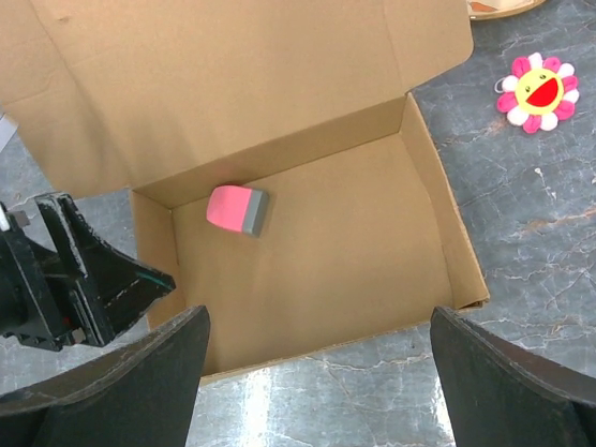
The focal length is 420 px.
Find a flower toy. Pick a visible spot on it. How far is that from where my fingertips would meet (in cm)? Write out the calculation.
Where the fingertips would meet: pixel (318, 317), depth ≈ 14.9 cm
Flower toy: pixel (538, 97), depth ≈ 36.2 cm
Forward = object depth - fingertip depth = 36.2 - 14.9 = 21.3 cm
Right of the fingertips ≈ 18.9 cm
Down from the fingertips ≈ -16.1 cm
Total distance = sqrt(forward^2 + right^2 + down^2) = sqrt(21.3^2 + 18.9^2 + (-16.1)^2) = 32.7 cm
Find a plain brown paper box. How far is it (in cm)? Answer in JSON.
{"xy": [169, 99], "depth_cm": 33.9}
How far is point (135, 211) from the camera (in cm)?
36.8
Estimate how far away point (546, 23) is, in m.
0.393
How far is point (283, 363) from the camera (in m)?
0.379
